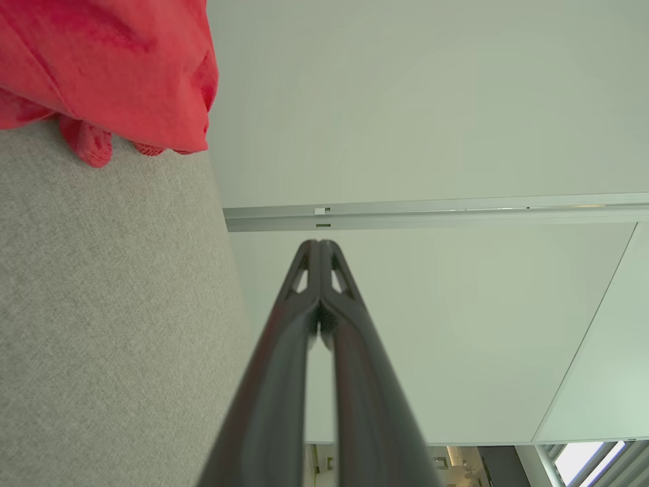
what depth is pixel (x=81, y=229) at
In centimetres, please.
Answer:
~17.8 cm
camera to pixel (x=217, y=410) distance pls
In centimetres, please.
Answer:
~37.9 cm
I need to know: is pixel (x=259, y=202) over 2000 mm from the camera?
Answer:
no
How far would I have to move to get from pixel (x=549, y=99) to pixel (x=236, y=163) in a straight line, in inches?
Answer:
~24.8 in
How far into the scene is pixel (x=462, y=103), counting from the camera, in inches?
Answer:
~25.0 in
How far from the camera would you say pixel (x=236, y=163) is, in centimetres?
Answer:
~70.6 cm
